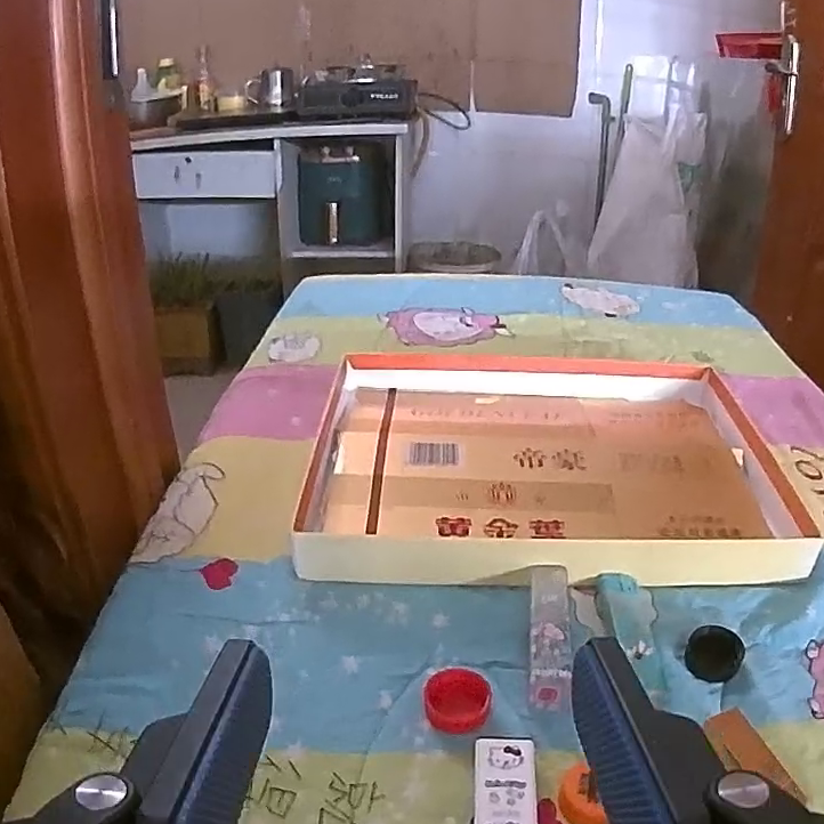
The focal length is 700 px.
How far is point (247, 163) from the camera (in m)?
1.696
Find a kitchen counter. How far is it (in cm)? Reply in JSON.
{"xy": [271, 137], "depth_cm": 164.3}
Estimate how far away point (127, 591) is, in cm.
36.2
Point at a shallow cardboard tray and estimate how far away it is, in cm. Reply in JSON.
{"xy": [554, 550], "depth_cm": 36.2}
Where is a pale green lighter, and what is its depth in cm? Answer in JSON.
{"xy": [624, 604], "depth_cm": 35.0}
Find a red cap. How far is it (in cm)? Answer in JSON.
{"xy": [458, 695], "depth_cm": 30.7}
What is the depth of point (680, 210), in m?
1.496
